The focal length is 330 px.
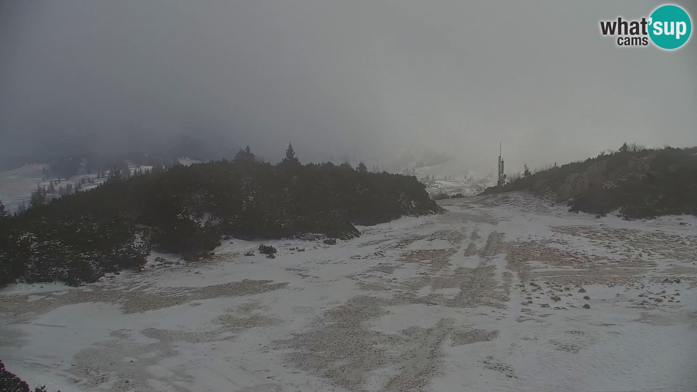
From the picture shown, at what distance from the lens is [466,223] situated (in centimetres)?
2028

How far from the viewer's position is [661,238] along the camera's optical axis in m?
14.5

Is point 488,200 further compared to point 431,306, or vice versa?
point 488,200

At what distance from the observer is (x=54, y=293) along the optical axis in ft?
31.4

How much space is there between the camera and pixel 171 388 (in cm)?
505

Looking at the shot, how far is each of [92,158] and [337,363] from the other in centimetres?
5897

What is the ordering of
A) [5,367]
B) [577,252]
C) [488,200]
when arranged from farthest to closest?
[488,200] > [577,252] > [5,367]

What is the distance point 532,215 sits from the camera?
2220 centimetres

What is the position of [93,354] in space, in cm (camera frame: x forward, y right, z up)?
(606, -474, -293)

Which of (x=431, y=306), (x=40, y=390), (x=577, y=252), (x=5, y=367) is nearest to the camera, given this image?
(x=40, y=390)

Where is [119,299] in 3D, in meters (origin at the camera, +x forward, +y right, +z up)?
(9.22, -6.46, -2.93)

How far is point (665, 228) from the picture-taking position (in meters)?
16.1

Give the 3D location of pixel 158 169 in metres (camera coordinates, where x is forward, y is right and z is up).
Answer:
(22.50, -13.11, 1.81)

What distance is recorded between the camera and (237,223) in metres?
15.5

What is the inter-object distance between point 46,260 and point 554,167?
125ft

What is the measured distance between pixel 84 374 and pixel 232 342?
2.34 metres

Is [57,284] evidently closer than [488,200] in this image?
Yes

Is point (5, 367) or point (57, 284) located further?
point (57, 284)

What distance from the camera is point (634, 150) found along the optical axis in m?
26.4

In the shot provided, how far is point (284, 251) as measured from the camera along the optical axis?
1455 cm

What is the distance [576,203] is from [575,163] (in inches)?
429

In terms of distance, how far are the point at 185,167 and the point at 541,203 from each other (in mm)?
24696

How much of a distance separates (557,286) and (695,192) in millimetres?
15738
